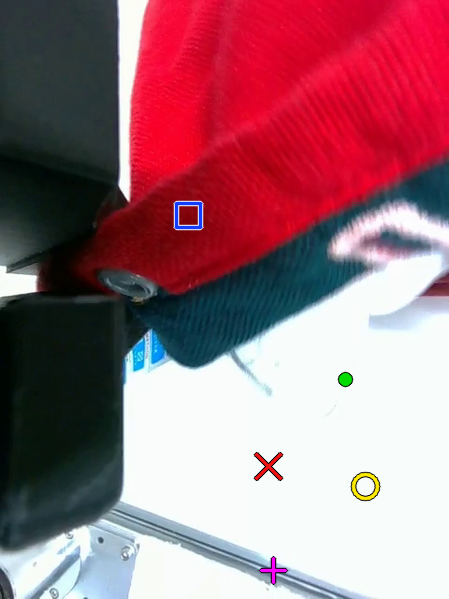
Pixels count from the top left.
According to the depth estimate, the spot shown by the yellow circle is 316 millimetres from the camera.
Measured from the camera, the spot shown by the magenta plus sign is 326 millimetres away.
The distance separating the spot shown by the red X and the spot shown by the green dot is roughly 107 millimetres.
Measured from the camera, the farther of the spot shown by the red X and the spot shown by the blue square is the spot shown by the red X.
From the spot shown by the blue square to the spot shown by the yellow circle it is 320 millimetres.
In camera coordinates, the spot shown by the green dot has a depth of 323 millimetres.
